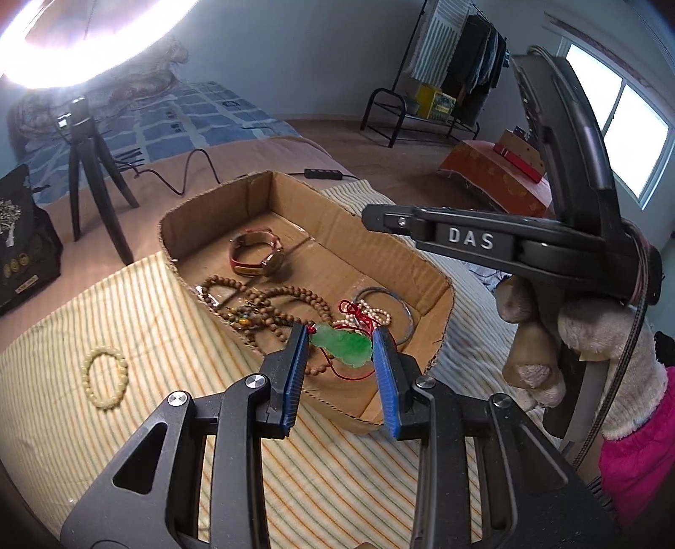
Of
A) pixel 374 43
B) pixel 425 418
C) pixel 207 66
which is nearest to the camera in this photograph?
pixel 425 418

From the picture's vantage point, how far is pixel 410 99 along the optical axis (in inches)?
64.31

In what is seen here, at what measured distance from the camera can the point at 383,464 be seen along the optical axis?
6.62 inches

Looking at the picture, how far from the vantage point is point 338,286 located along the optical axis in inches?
11.01

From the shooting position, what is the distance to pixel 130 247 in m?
0.248

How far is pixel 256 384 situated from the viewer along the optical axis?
0.248 ft

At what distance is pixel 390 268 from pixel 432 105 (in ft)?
6.625

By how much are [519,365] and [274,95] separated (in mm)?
1826

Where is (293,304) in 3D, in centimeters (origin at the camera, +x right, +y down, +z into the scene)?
(-4.3, 3.7, 25.1)

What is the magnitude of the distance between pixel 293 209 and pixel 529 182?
5.309 feet

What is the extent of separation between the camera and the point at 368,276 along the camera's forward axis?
298mm

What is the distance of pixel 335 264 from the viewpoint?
0.303 metres

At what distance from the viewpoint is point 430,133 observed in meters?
2.353

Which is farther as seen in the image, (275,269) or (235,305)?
(275,269)

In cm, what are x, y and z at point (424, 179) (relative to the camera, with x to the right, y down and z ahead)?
(51.2, -51.8, 143.0)

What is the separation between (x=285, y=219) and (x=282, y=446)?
0.854 feet

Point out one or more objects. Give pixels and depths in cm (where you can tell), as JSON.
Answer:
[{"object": "cardboard box", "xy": [438, 292], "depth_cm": 25.5}, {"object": "striped cloth", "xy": [139, 305], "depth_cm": 20.2}, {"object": "pale bead bracelet", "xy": [105, 376]}, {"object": "green jade pendant", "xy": [342, 343], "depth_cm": 12.1}]

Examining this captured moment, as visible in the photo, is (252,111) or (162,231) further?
(252,111)
